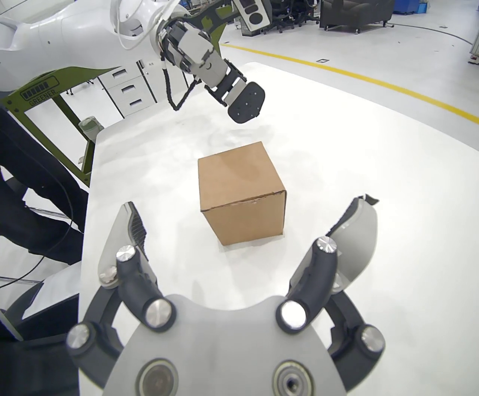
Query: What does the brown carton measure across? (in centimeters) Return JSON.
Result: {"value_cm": 7.8}
